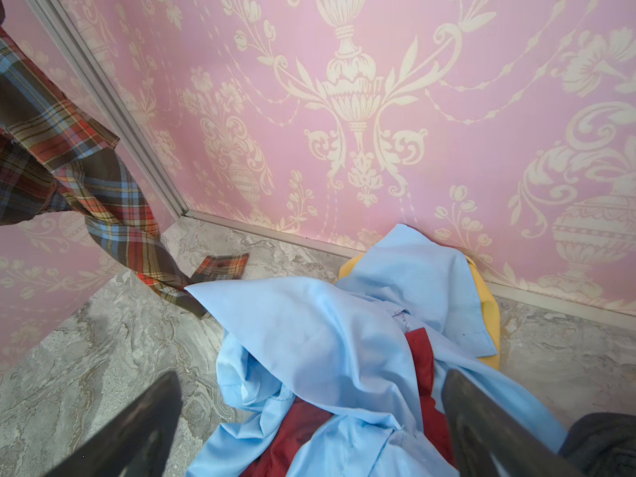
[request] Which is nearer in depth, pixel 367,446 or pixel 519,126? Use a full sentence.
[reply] Pixel 367,446 and pixel 519,126 differ in depth, and the closer of them is pixel 367,446.
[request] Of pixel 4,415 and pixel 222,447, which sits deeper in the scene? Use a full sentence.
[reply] Of pixel 4,415 and pixel 222,447, the one with the larger depth is pixel 4,415.
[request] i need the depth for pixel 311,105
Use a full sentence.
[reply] The distance between the camera and pixel 311,105 comes out to 0.377 m.
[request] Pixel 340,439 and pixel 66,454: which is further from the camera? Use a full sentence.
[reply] Of pixel 340,439 and pixel 66,454, the more remote from the camera is pixel 66,454.
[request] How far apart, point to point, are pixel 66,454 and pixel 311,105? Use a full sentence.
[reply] The 3D distance between pixel 66,454 and pixel 311,105 comes to 0.575 m.
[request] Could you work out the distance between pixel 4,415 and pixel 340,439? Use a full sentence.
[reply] The Euclidean distance from pixel 4,415 to pixel 340,439 measures 0.583 m.
